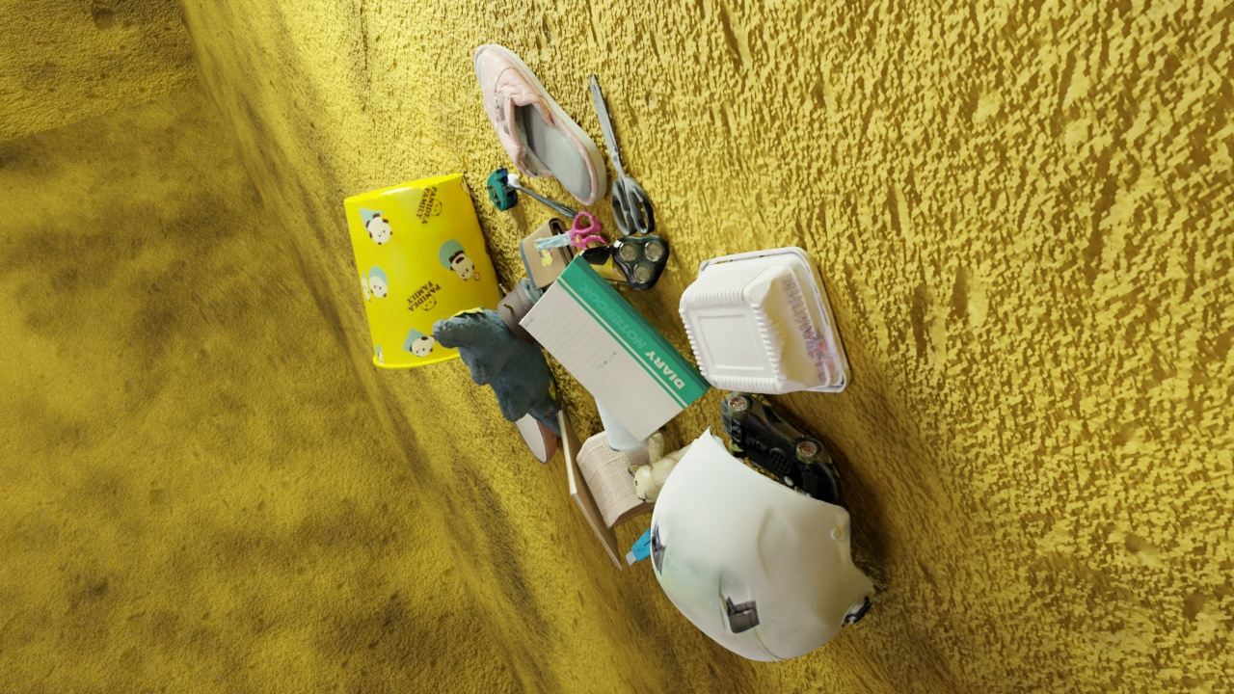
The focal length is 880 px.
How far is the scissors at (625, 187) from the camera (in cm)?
94.7
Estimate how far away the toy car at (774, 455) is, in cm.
87.1
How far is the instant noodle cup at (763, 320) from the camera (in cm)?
81.7
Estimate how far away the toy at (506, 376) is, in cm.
127.4
